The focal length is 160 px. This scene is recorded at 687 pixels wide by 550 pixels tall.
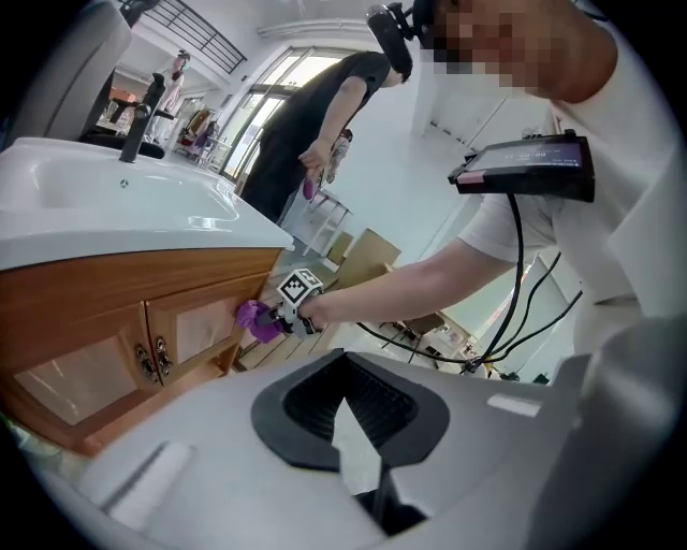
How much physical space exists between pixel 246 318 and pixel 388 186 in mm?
2640

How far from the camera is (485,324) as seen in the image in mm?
2373

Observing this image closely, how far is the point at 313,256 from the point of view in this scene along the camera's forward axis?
2271 mm

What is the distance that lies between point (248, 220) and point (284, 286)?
0.169 metres

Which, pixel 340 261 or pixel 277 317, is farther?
pixel 340 261

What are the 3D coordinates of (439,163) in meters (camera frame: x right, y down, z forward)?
(1.532, -1.750, 2.103)

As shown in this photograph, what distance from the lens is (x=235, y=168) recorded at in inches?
128.44

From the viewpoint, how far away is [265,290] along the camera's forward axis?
1.133 meters

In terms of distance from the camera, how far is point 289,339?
100.6 cm

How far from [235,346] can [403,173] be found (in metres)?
2.875

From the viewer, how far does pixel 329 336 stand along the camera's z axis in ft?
4.288

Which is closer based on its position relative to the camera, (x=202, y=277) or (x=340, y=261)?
(x=202, y=277)

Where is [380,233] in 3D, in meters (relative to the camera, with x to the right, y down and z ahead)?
(0.570, -0.611, 2.487)

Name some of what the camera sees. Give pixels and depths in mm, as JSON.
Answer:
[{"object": "cloth", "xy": [260, 334], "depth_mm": 392}]

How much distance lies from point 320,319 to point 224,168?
5.233m

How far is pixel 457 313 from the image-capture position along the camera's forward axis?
96.96 inches

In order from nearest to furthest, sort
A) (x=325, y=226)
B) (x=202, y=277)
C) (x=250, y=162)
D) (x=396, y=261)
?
(x=202, y=277) < (x=325, y=226) < (x=396, y=261) < (x=250, y=162)

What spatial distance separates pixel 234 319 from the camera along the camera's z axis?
0.389 metres
